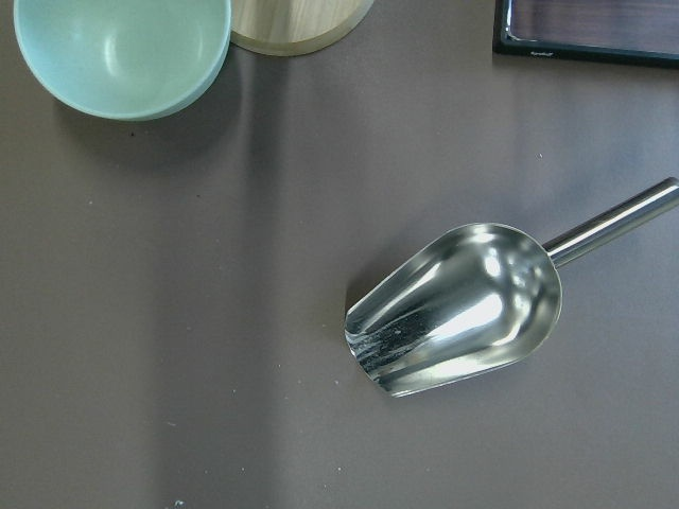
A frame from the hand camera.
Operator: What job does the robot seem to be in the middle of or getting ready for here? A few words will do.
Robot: Unclear, possibly scooping something
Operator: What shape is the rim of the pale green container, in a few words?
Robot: Round, partly out of view
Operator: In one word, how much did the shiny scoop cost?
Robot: Unknown
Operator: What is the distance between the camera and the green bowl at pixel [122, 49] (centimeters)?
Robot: About 34.7 centimetres
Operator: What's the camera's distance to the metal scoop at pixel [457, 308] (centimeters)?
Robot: About 33.4 centimetres
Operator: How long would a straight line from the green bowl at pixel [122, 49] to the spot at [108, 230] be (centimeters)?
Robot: About 12.9 centimetres
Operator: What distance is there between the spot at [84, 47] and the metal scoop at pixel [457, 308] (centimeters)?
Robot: About 31.3 centimetres
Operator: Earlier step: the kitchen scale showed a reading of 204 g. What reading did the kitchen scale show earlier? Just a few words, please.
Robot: 204 g
